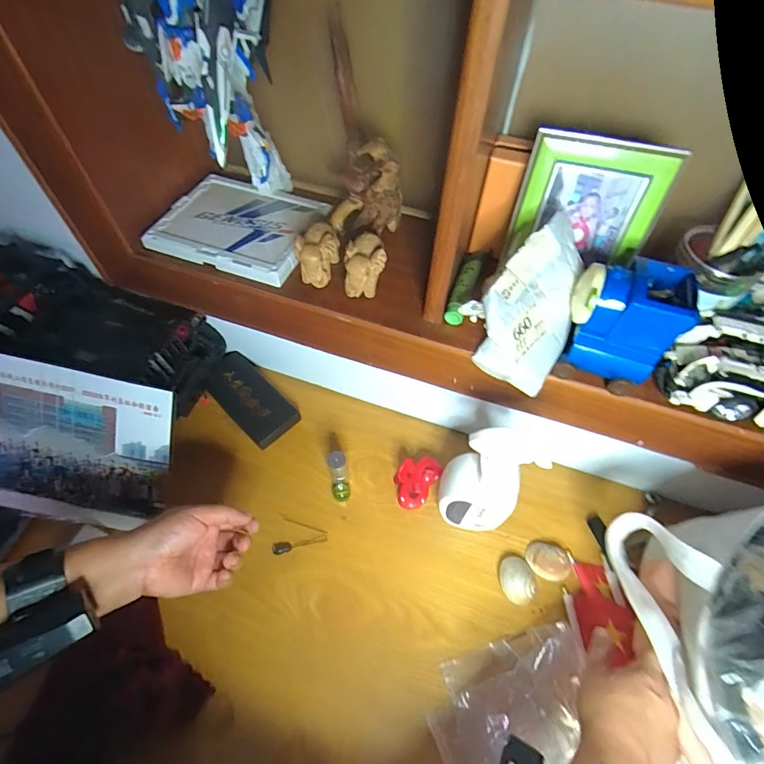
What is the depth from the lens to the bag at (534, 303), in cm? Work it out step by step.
Edges: (568, 217), (486, 373)
True size parallel to the image plane ~ 17.2 cm
Size in pixels = sqrt((568 - 486)**2 + (373 - 217)**2) = 176 px
Focal length ~ 420 px
Distance from the camera = focal length * true size / size in pixels = 420 * 17.2 / 176 = 41.0 cm
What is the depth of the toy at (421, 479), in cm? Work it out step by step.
Edges: (418, 458), (418, 508)
True size parallel to the image plane ~ 6.9 cm
Size in pixels = 508 - 458 = 50 px
Distance from the camera = focal length * true size / size in pixels = 420 * 6.9 / 50 = 58.0 cm
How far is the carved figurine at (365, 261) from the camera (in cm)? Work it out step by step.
Edges: (367, 231), (364, 297)
True size parallel to the image plane ~ 7.6 cm
Size in pixels = sqrt((367 - 364)**2 + (297 - 231)**2) = 66 px
Distance from the camera = focal length * true size / size in pixels = 420 * 7.6 / 66 = 48.4 cm
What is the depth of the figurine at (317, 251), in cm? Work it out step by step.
Edges: (317, 221), (317, 288)
True size parallel to the image plane ~ 7.9 cm
Size in pixels = 288 - 221 = 67 px
Distance from the camera = focal length * true size / size in pixels = 420 * 7.9 / 67 = 49.5 cm
